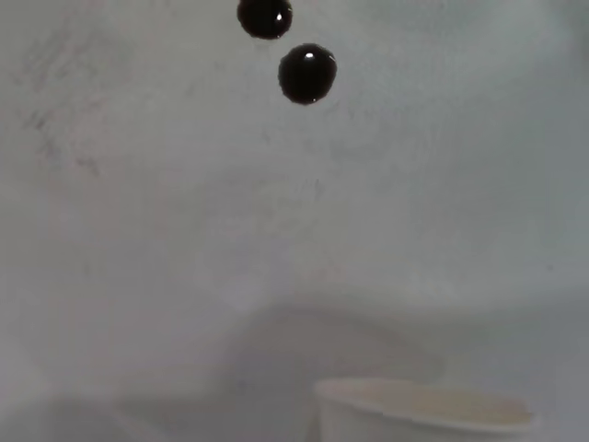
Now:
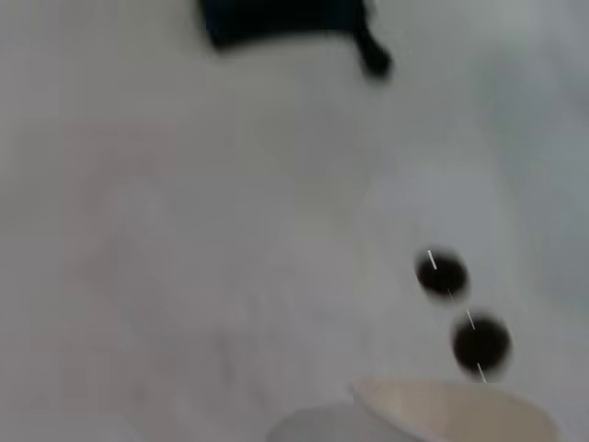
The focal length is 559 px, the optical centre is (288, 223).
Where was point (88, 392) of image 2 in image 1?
out of view
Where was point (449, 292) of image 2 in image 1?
[277, 34]
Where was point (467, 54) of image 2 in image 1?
out of view
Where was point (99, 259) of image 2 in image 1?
out of view
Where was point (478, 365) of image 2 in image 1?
[311, 100]
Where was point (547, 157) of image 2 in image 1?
out of view
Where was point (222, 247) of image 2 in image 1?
[25, 31]
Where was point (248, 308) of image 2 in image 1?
[68, 90]
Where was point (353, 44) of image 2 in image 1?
out of view
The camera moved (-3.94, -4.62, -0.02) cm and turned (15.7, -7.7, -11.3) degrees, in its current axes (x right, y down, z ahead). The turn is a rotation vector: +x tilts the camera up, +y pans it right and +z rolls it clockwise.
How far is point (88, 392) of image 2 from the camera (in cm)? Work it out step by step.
In image 1: out of view, so can't triangulate
Estimated depth ≈ 27.5 cm
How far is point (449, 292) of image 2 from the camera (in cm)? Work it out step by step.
In image 1: (277, 34)
Lens distortion: small
Without the rotation = (277, 34) rotated by (-15.7, 7.7, 11.3) degrees = (372, 201)
Shift in y = 201 − 292 = -91 px
Pixels from centre = 201 − 223 = -22 px
Depth = (focal length × move down − pixels from centre × move ahead) ÷ shift = (559 × (-4.62) − (-22) × (-0.02)) ÷ (-91) = (-2582.58 − 0.44) ÷ (-91) = -2583.02 ÷ (-91) = 28.4 cm
